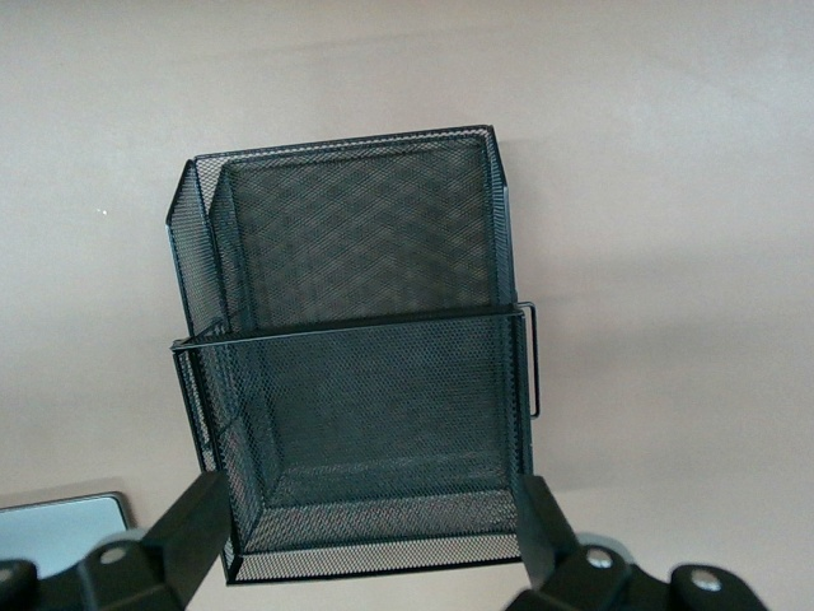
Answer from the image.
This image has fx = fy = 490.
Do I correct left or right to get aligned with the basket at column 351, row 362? Left
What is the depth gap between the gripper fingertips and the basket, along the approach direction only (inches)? ~13.2 inches
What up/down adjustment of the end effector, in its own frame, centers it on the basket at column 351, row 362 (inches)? Down: 1.4 inches
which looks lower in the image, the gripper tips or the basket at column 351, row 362 The gripper tips
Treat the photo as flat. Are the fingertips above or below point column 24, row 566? Above
